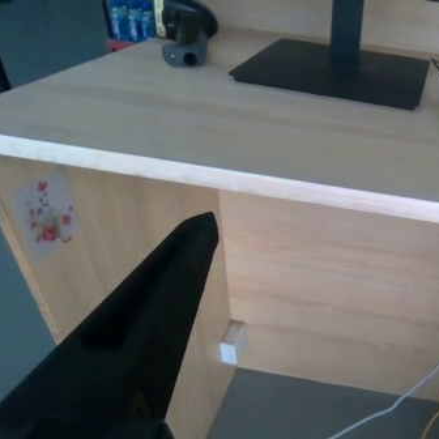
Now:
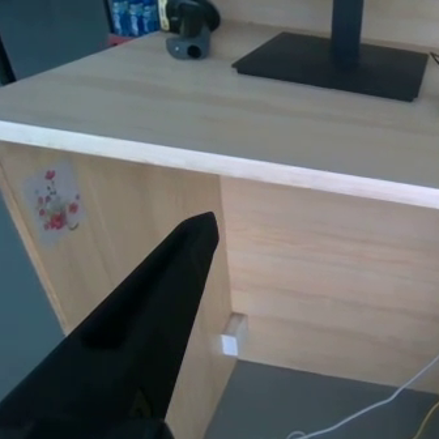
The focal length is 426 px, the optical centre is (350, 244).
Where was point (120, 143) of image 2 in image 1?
[113, 155]
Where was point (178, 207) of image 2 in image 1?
[175, 218]
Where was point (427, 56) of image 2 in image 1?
[429, 63]
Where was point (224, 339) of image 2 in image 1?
[222, 347]
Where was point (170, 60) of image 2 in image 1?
[166, 68]
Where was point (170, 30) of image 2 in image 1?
[166, 37]
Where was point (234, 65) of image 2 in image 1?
[231, 73]
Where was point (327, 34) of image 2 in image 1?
[326, 41]
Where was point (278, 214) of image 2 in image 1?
[278, 222]
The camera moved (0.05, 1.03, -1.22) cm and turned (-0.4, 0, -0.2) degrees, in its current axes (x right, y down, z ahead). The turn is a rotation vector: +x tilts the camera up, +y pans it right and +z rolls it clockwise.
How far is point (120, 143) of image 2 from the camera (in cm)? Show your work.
Same point in image 1: (113, 155)
Lens distortion: small
Without the rotation = (113, 155) rotated by (0.4, 0, 0.2) degrees = (113, 151)
Disparity in y = 151 - 143 = 8 px, too small to triangulate
Depth ≈ 36.3 cm
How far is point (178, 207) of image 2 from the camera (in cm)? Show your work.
Same point in image 1: (175, 218)
Lens distortion: small
Without the rotation = (175, 218) rotated by (0.4, 0, 0.2) degrees = (175, 214)
Disparity in y = 214 - 207 = 7 px, too small to triangulate
Depth ≈ 71.4 cm
